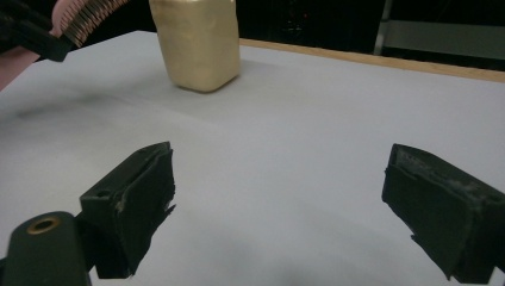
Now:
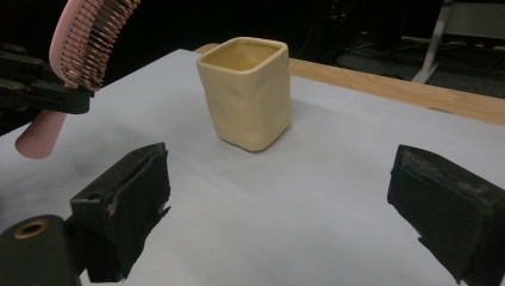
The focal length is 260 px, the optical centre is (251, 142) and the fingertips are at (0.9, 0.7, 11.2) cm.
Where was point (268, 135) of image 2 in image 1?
[218, 75]
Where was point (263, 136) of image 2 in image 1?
[213, 74]
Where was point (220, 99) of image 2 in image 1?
[173, 35]
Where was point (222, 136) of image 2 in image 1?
[175, 81]
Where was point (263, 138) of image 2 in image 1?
[213, 77]
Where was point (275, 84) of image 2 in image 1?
[223, 22]
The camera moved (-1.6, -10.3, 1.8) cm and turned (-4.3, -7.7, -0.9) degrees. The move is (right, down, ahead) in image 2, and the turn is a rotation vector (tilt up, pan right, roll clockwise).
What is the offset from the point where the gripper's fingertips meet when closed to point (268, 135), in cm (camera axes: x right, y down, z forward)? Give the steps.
Match in image 1: (218, 75)
Lens distortion: small
Corrected for the turn = (218, 75) rotated by (4.3, 7.7, 0.9) degrees = (254, 54)
Shift in y = 54 - 135 = -81 px
Pixels from centre = 54 - 142 = -88 px
Depth = (focal length * move down - pixels from centre * move ahead) / shift = (260 * (-10.3) - (-88) * 1.8) / (-81) = (-2678 - (-158.4)) / (-81) = -2519.6 / (-81) = 31.1 cm
Right of the camera = (x - centre x) * depth / focal length = (268 - 251) * 31.1 / 260 = 2.0 cm
Down from the camera = (y - centre y) * depth / focal length = (135 - 142) * 31.1 / 260 = -0.8 cm
Offset = (right, down, depth) - fingertips = (2.0, -0.8, 31.1) - (0.9, 0.7, 11.2) = (1.1, -1.5, 19.9) cm
Between the fingers? no
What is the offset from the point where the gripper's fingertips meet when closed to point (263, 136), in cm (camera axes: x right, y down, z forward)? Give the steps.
Match in image 1: (213, 74)
Lens distortion: small
Corrected for the turn = (213, 74) rotated by (4.3, 7.7, 0.9) degrees = (249, 53)
Shift in y = 53 - 136 = -83 px
Pixels from centre = 53 - 142 = -89 px
Depth = (focal length * move down - pixels from centre * move ahead) / shift = (260 * (-10.3) - (-89) * 1.8) / (-83) = (-2678 - (-160.2)) / (-83) = -2517.8 / (-83) = 30.3 cm
Right of the camera = (x - centre x) * depth / focal length = (263 - 251) * 30.3 / 260 = 1.4 cm
Down from the camera = (y - centre y) * depth / focal length = (136 - 142) * 30.3 / 260 = -0.7 cm
Offset = (right, down, depth) - fingertips = (1.4, -0.7, 30.3) - (0.9, 0.7, 11.2) = (0.5, -1.4, 19.1) cm
Between the fingers? no
